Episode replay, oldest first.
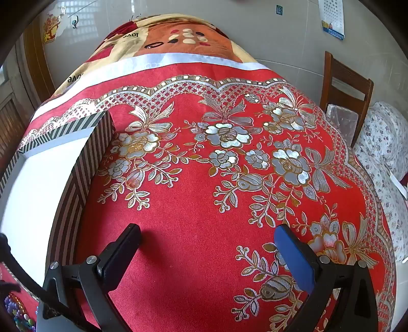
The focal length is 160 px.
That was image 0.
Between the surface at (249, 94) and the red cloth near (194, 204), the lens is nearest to the red cloth near (194, 204).
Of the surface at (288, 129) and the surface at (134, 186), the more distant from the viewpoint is the surface at (288, 129).
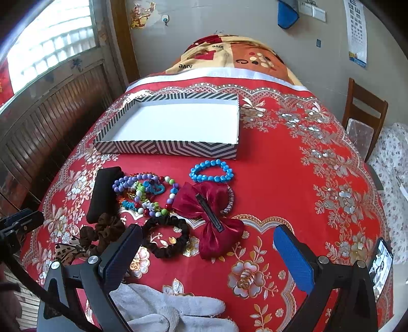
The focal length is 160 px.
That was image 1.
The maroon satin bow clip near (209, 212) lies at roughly 19.2 cm from the camera.
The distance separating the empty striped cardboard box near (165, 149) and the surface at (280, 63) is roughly 64.4 cm.
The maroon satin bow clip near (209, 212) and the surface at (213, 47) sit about 74.9 cm from each other.
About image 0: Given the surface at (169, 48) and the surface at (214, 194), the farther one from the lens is the surface at (169, 48).
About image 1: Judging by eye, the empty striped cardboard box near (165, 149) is 28.1 cm from the camera.
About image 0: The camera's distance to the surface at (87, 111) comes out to 19.9 cm.
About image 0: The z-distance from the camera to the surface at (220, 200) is 13.0 cm.
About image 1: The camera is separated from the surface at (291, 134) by 32.0 cm.
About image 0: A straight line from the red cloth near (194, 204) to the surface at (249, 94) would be 20.3 cm long.
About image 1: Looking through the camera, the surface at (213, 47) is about 53.9 cm away.
